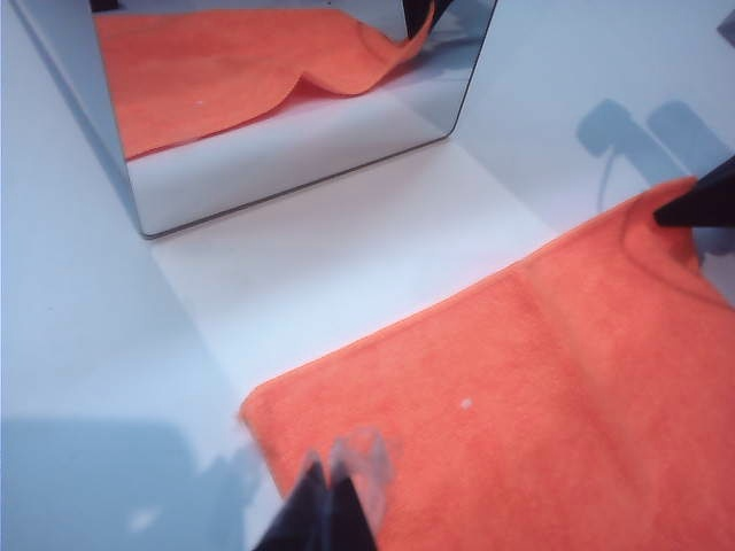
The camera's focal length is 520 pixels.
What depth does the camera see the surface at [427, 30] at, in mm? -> About 239 millimetres from the camera.
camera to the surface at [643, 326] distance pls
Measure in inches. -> It's 11.7 inches away.
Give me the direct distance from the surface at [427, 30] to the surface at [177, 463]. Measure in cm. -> I get 21.2 centimetres.
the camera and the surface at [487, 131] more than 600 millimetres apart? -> Nope
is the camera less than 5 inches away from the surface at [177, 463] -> Nope
